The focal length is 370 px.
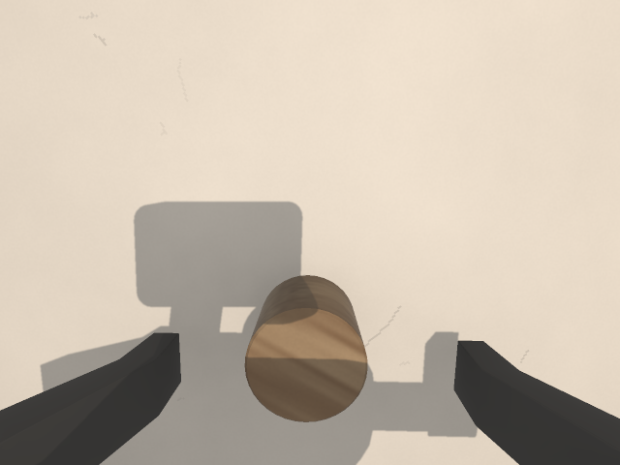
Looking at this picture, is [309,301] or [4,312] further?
[4,312]

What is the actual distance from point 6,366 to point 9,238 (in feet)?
0.14

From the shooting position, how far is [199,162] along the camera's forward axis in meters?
0.11

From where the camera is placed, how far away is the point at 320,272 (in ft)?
0.38

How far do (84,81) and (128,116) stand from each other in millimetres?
15

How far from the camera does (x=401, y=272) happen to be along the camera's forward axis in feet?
0.38

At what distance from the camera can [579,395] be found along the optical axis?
123 millimetres

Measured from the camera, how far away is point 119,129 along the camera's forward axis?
11.0 cm

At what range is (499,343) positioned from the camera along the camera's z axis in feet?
0.39

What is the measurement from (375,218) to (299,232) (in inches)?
0.93

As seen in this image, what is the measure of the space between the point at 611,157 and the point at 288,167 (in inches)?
3.79

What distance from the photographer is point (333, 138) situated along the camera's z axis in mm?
110

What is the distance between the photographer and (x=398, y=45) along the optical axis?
105 millimetres

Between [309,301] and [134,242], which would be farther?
[134,242]

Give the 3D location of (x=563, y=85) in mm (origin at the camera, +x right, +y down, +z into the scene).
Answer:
(73, -42, 107)

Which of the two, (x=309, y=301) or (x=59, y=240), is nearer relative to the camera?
(x=309, y=301)

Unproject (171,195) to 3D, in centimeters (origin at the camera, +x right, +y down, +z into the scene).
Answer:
(-4.2, -1.1, 11.3)
